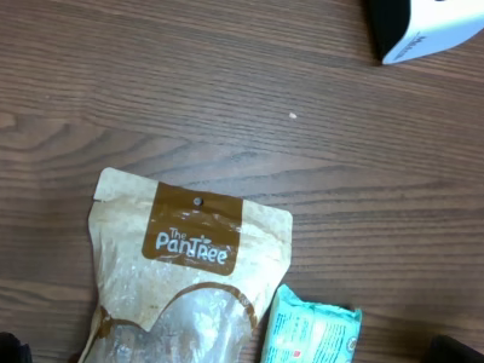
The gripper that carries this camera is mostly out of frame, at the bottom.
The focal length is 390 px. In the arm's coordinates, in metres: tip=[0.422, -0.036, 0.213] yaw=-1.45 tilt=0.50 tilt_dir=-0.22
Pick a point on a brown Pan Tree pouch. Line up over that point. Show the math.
Brown Pan Tree pouch: pixel (194, 247)
Spot straight below the gripper: (164, 269)
Gap right in the picture ≈ 0.021 m
Gap up in the picture ≈ 0.016 m
Picture right, in the arm's axes = (cos(yaw), sin(yaw)) = (cos(-1.45), sin(-1.45)) = (0.121, -0.993)
Picture up, in the arm's axes = (-sin(yaw), cos(yaw)) = (0.993, 0.121)
Move = gap right * picture right + gap up * picture up = 0.021 * (0.121, -0.993) + 0.016 * (0.993, 0.121) = (0.018, -0.019) m
Target = tip + move = (0.422, -0.036) + (0.018, -0.019) = (0.440, -0.055) m
Length of the move = sqrt(0.018^2 + (-0.019)^2) = 0.026 m
Already lined up (within 0.02 m)? 0.026 >= 0.02, so no
